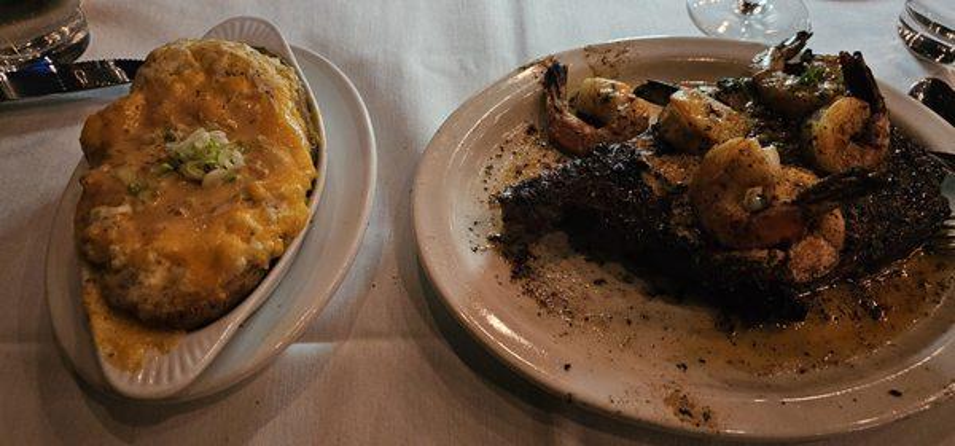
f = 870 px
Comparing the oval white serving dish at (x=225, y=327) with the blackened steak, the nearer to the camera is the oval white serving dish.
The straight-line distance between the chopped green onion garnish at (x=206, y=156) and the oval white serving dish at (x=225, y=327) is ten centimetres.
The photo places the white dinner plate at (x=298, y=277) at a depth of forty-nine centimetres.
